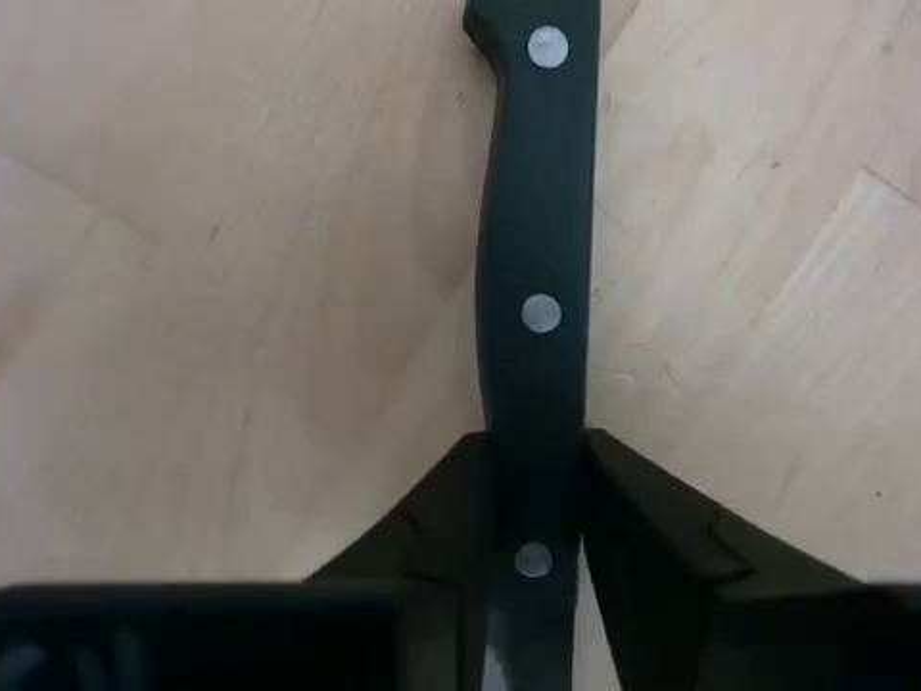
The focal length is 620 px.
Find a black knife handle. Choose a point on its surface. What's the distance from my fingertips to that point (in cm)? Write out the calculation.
Where the fingertips would meet: pixel (532, 451), depth ≈ 10.9 cm
Black knife handle: pixel (534, 248), depth ≈ 8.4 cm
Ahead = object depth − fingertip depth = 8.4 − 10.9 = -2.5 cm
Right of the fingertips ≈ -0.2 cm
Down from the fingertips ≈ -3.2 cm
Distance = √(ahead² + right² + down²) = √((-2.5)² + (-0.2)² + (-3.2)²) = 4.1 cm
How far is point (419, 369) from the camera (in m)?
0.09
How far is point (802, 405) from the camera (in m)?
0.09
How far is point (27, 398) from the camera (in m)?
0.10
